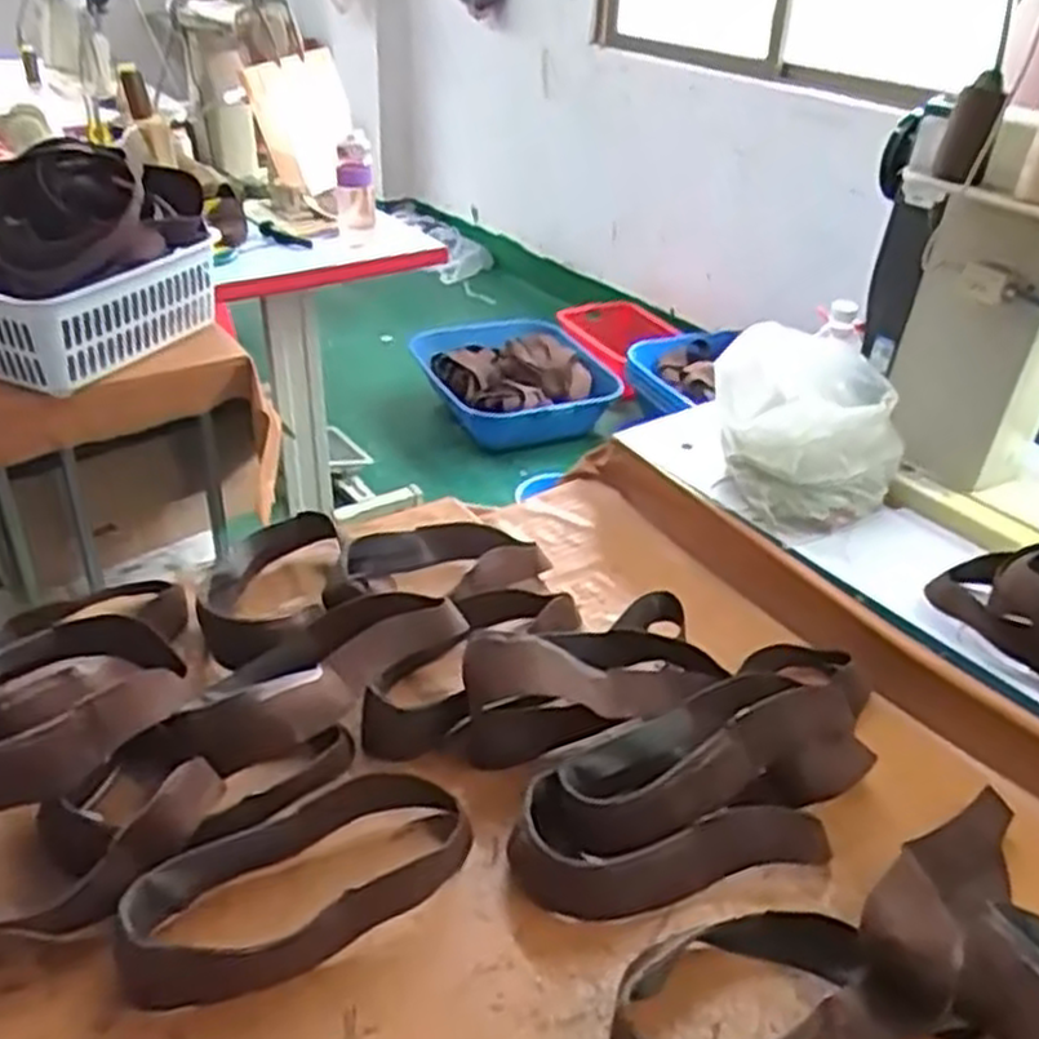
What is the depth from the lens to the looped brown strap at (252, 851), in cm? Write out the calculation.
Edge pixels: (117, 970), (465, 813)
Real size across the line of sight ≈ 29.2 cm
Size in pixels = √((465 - 117)² + (970 - 813)²) = 382 px
Focal length ≈ 950 px
Depth = focal length · real size / size in pixels = 950 · 29.2 / 382 = 72.6 cm
